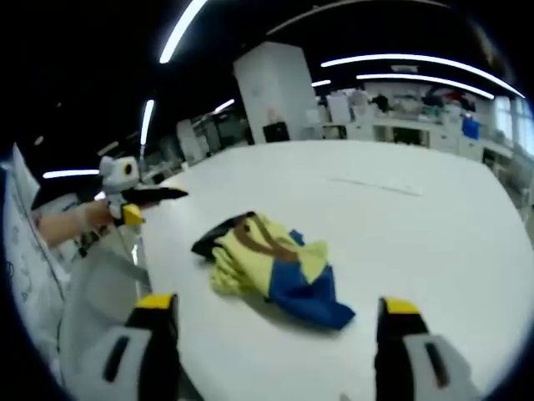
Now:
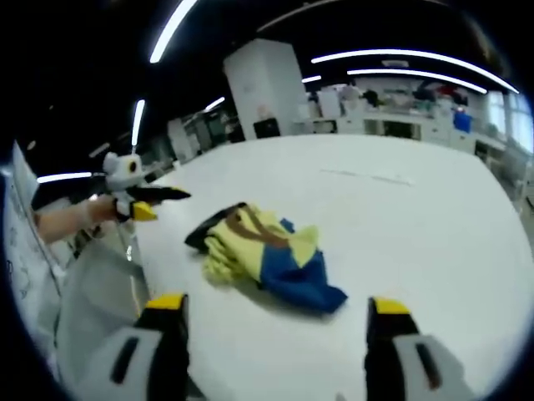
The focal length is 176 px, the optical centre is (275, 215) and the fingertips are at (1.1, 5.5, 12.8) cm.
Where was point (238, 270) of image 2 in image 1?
[246, 283]
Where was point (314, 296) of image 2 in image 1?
[322, 313]
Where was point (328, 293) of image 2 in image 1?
[336, 310]
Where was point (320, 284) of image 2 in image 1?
[329, 300]
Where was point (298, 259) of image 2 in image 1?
[307, 275]
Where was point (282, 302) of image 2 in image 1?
[290, 317]
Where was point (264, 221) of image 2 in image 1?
[273, 233]
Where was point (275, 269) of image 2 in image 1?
[284, 285]
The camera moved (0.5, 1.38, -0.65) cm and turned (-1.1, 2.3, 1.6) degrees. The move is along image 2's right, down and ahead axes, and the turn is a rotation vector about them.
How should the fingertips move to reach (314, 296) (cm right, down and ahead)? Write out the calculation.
Match in image 1: (322, 313)
Lens distortion: too large to triangulate
Estimated depth ~ 17.9 cm
Right of the camera ~ 4.4 cm
Down from the camera ~ 9.2 cm
From the fingertips = (right, down, depth) - fingertips = (4.4, 9.2, 17.9) - (1.1, 5.5, 12.8) = (3.3, 3.7, 5.1) cm
Between the fingers? no
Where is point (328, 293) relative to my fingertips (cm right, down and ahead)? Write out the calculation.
Match in image 1: (336, 310)
Lens distortion: too large to triangulate
Estimated depth ~ 17.9 cm
Right of the camera ~ 6.0 cm
Down from the camera ~ 8.9 cm
From the fingertips = (right, down, depth) - fingertips = (6.0, 8.9, 17.9) - (1.1, 5.5, 12.8) = (4.9, 3.4, 5.1) cm
Between the fingers? no
